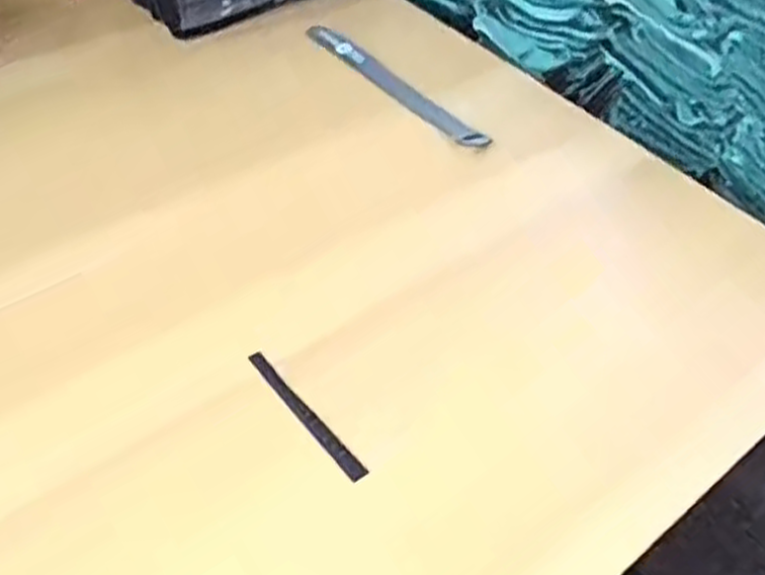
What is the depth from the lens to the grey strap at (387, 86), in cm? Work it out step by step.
Edge pixels: (310, 27), (482, 147)
Physical span across the view ≈ 15.7 cm
Span in the image = √((482 - 310)² + (147 - 27)²) = 210 px
Focal length ≈ 790 px
Distance from the camera = focal length · physical span / span in the image = 790 · 15.7 / 210 = 59.1 cm
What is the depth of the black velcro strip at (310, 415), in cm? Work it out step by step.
Edge pixels: (252, 353), (361, 478)
Physical span across the view ≈ 8.1 cm
Span in the image = √((361 - 252)² + (478 - 353)²) = 166 px
Distance from the camera = focal length · physical span / span in the image = 790 · 8.1 / 166 = 38.5 cm
